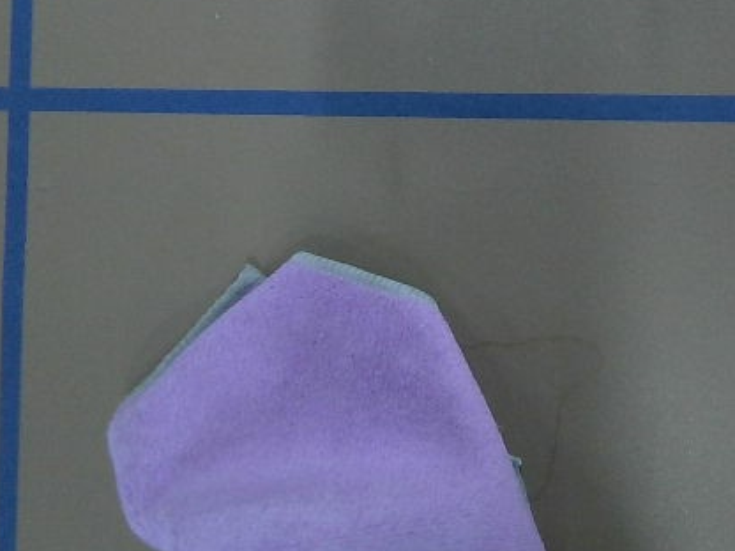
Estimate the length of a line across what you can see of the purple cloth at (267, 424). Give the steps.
Actual size ≈ 14.7 cm
Edges: (112, 424), (493, 424)
Size in the image = 493 - 112 = 381 px
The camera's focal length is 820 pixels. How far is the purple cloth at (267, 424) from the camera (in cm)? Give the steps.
Distance = focal length · actual size / size in the image = 820 · 14.7 / 381 = 31.6 cm
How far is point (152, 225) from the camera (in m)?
0.344
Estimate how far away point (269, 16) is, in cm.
33.7
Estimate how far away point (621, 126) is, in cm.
31.5
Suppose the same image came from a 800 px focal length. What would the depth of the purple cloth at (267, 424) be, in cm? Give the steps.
Distance = focal length · actual size / size in the image = 800 · 14.7 / 381 = 30.9 cm
